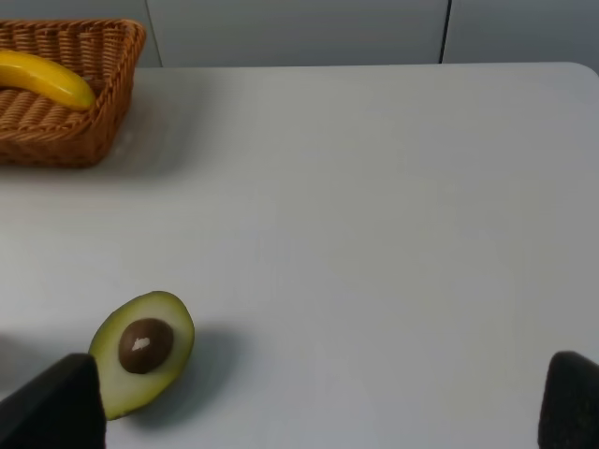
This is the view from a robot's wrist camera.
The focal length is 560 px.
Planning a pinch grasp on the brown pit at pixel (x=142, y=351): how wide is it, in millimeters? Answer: Approx. 35mm.
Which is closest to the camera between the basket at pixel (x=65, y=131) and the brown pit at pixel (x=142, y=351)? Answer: The brown pit.
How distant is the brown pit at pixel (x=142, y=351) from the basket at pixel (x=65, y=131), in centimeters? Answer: Approx. 23cm.
